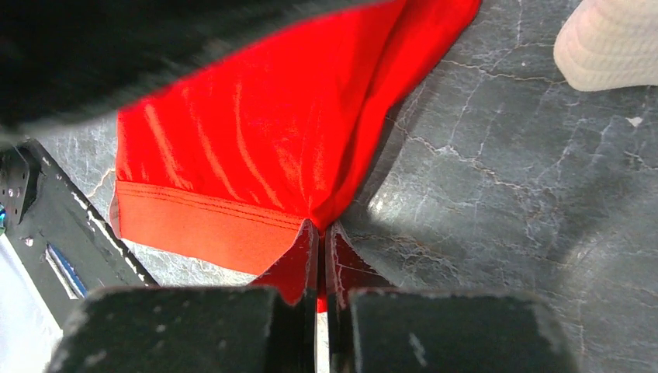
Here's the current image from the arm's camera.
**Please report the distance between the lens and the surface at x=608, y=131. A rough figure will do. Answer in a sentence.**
Seen from the camera, the surface at x=608, y=131 lies at a depth of 4 inches.

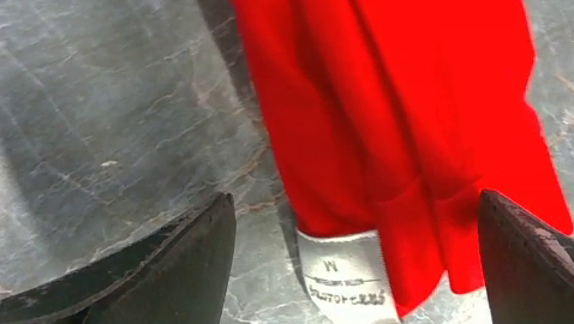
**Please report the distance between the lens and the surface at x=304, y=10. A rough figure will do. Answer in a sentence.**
Seen from the camera, the surface at x=304, y=10 lies at a depth of 5 inches.

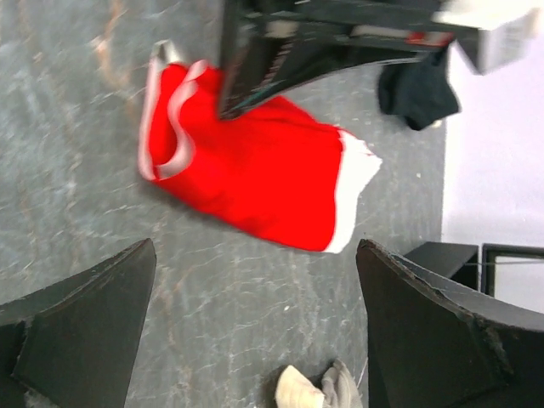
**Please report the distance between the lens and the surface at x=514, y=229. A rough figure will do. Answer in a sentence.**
Seen from the camera, the surface at x=514, y=229 lies at a depth of 25 inches.

